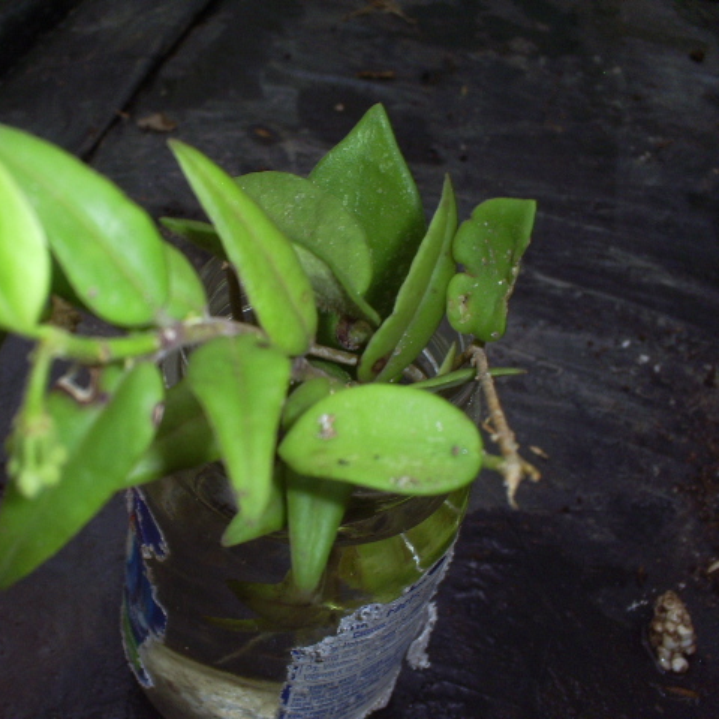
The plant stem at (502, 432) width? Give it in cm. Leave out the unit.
0.3
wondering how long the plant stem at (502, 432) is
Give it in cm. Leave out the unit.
3.1
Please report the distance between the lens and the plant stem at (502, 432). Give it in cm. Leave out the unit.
25.8
